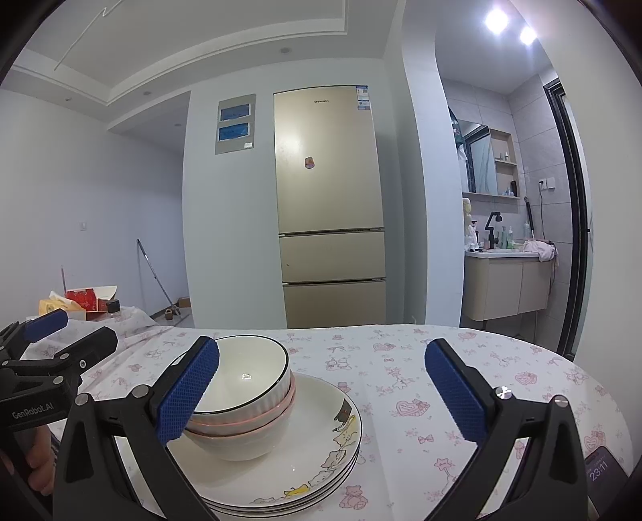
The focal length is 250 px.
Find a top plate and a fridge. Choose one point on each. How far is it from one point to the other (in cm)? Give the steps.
Top plate: pixel (322, 438), depth ≈ 21.8 cm
Fridge: pixel (328, 185), depth ≈ 115.0 cm
Offset across the image ≈ 58.6 cm
Depth offset = 115.0 - 21.8 = 93.2 cm
Straight-line distance = √(offset across the image² + depth offset²) = √(58.6² + 93.2²) = 110.1 cm
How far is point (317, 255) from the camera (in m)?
1.197
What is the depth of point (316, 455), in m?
0.195
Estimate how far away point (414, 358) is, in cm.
39.9
